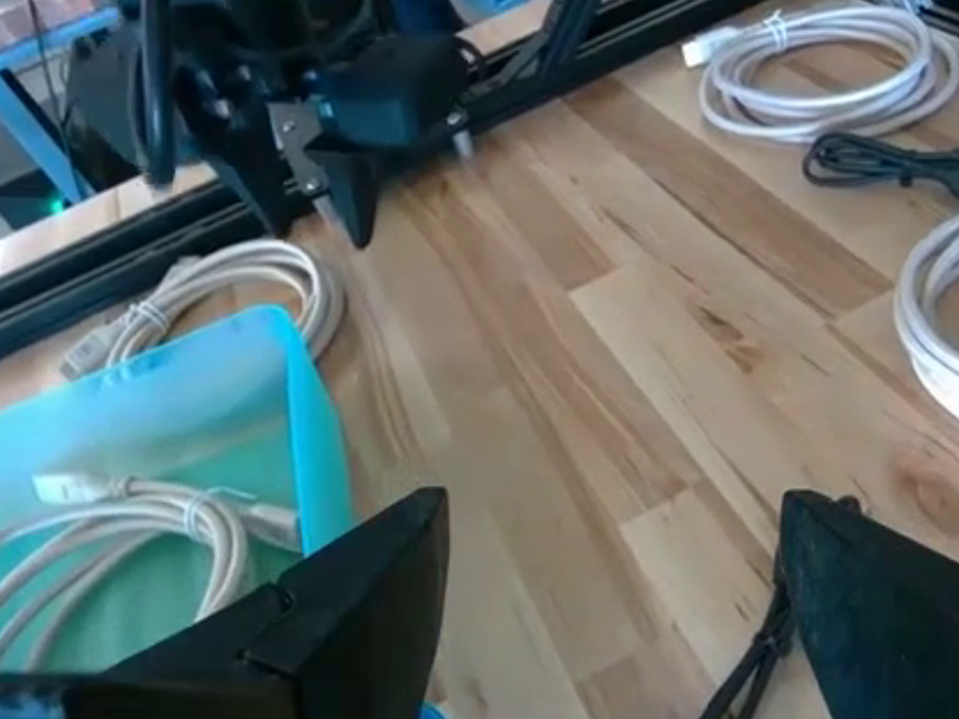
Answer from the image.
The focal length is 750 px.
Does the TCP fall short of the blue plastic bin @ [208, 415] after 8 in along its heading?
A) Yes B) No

A

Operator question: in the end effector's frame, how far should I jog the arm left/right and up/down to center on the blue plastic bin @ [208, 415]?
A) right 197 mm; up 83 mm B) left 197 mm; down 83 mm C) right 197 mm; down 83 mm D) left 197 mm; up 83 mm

B

